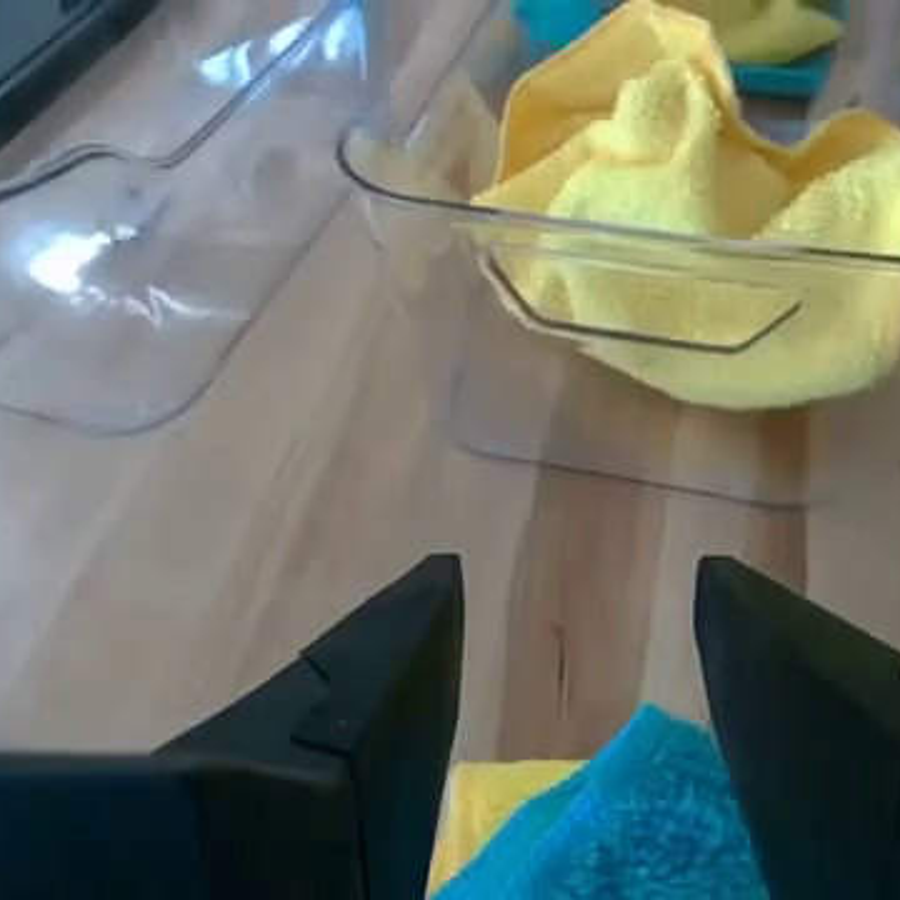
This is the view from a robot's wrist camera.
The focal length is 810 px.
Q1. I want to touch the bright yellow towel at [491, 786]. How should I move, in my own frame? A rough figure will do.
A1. Left by 0.02 meters, down by 0.07 meters, forward by 0.04 meters.

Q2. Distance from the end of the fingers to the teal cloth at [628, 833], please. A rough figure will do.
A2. 0.06 meters.

